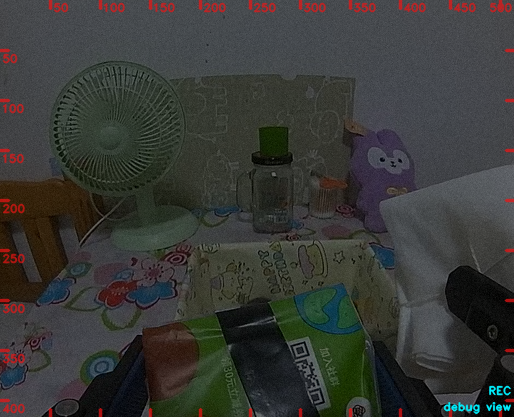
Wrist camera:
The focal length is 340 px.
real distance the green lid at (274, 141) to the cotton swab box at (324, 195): 0.159 meters
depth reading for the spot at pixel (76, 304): 0.419 meters
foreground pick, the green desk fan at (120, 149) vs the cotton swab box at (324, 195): The green desk fan
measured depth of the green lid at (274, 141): 0.563 meters
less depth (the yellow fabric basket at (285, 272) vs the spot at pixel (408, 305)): The spot at pixel (408, 305)
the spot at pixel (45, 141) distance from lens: 0.651 meters
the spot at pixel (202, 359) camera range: 0.092 meters
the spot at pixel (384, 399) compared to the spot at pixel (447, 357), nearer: The spot at pixel (384, 399)
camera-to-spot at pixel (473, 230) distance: 0.108 meters
